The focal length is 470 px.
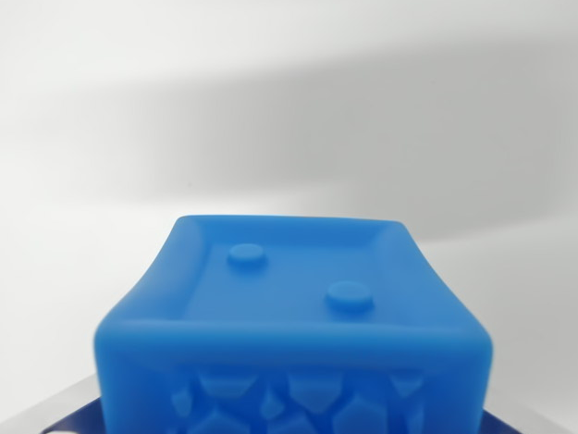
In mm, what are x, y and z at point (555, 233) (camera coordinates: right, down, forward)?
(114, 7, 201)

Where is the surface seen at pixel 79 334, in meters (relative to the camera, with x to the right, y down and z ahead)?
(-0.098, 0.055, 0.222)

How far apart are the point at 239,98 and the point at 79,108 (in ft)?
0.21

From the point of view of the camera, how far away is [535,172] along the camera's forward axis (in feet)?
0.63

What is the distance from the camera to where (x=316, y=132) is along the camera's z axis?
0.19 meters

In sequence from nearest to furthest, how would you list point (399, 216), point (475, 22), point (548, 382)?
point (475, 22)
point (399, 216)
point (548, 382)

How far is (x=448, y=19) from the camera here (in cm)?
17.7

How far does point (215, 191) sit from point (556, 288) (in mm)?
157

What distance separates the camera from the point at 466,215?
19.9 centimetres

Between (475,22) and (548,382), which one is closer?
(475,22)

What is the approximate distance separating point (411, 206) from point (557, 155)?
6.2 centimetres

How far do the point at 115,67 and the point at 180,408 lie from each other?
155mm

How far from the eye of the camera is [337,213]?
200 millimetres

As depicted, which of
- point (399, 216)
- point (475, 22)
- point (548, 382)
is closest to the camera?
point (475, 22)

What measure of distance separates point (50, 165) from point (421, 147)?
0.505 ft

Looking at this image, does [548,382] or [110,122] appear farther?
[548,382]

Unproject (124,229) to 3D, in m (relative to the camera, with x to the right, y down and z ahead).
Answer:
(-0.072, 0.005, 0.206)

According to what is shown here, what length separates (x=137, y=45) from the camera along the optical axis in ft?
0.60

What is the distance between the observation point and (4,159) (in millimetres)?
198

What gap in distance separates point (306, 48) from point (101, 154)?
0.309ft

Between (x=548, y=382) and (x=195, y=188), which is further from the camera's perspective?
(x=548, y=382)

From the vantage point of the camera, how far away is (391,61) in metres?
0.18

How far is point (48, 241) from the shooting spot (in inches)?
8.21
